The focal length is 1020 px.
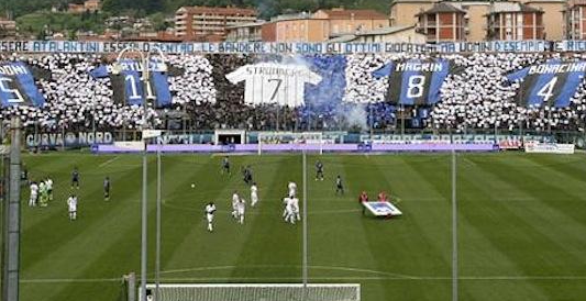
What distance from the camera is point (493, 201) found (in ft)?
170

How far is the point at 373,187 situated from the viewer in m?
58.5

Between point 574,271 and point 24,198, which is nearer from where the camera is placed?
point 574,271

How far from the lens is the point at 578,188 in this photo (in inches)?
2240

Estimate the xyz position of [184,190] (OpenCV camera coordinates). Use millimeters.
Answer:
(-6072, 2240, 57191)

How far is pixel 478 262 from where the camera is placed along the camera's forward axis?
117 feet

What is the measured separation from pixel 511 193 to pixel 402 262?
2046 cm

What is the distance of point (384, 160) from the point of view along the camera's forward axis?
75721 millimetres

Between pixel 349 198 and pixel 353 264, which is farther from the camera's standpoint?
pixel 349 198

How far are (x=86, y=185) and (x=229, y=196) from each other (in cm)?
984

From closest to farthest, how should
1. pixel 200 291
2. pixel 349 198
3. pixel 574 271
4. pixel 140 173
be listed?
pixel 200 291, pixel 574 271, pixel 349 198, pixel 140 173

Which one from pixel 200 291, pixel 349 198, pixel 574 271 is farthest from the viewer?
pixel 349 198

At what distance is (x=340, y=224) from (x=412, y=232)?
3.63m

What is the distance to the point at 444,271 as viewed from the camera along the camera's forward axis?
113 ft

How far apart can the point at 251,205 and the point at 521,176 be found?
66.9 ft

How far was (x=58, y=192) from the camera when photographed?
2203 inches

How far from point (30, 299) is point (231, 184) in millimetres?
29924

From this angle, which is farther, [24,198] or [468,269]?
[24,198]

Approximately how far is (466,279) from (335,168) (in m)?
36.6

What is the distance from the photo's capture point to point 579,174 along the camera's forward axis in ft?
211

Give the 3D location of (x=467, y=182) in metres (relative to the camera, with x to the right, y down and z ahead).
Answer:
(10.21, 1.90, 59.82)

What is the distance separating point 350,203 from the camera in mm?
51028

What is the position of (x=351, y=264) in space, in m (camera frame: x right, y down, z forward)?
(2.01, 3.92, 35.30)
